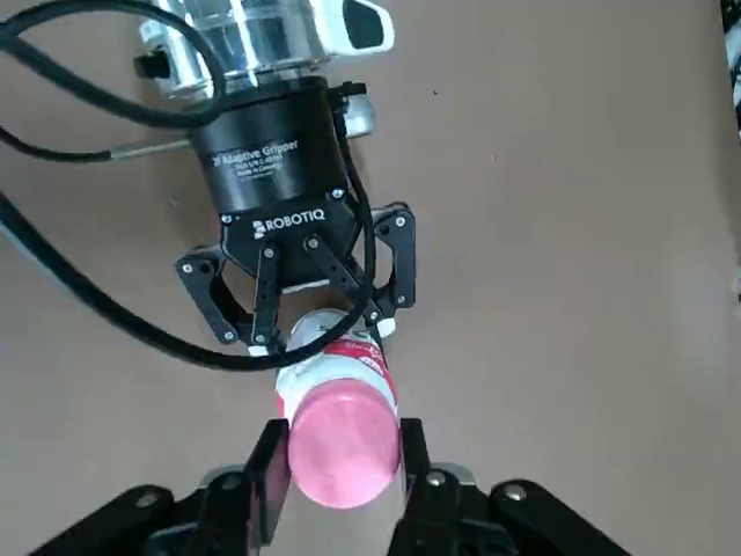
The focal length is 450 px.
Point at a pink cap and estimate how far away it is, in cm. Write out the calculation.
Location: (343, 444)
Edge pixels: (339, 380), (348, 507)
Apparent size = √((348 - 339)² + (507 - 380)²) = 127 px
Actual size ≈ 4.4 cm
Distance = focal length · actual size / apparent size = 450 · 4.4 / 127 = 15.6 cm
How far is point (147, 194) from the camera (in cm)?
32.8
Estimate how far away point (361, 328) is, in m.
0.250
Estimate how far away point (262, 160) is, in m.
0.196
